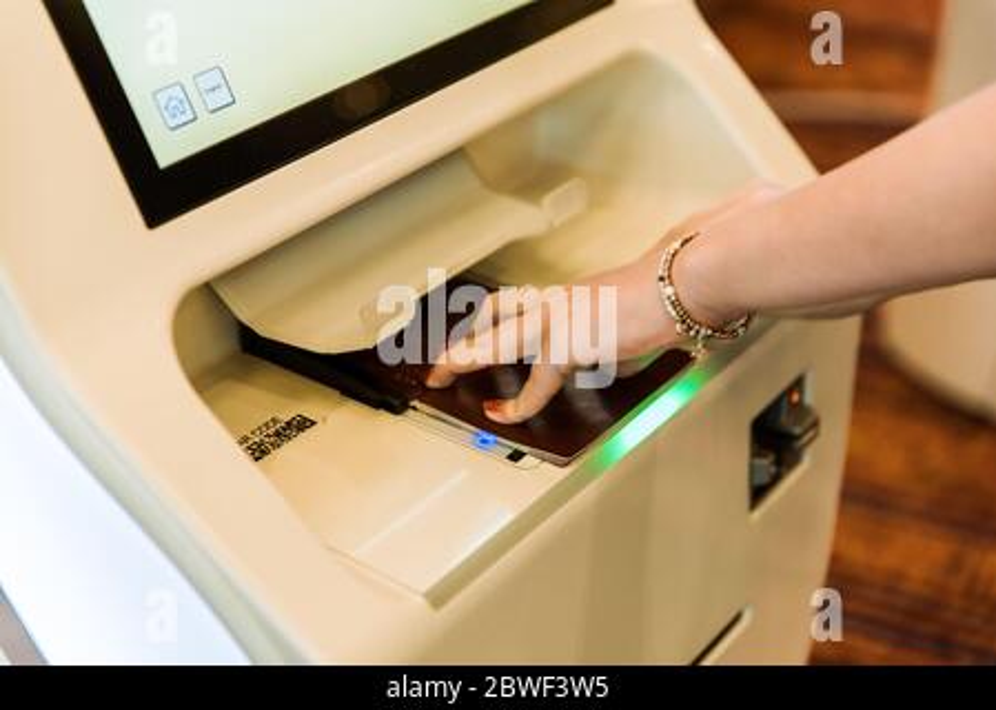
**Question:** Would the beaded bracelet make it through a 3 centimetres-wide passage?
**Answer:** nope

**Question:** Guess how far the beaded bracelet is from the lens. Report lengths in cm.
**Answer:** 98.5 centimetres

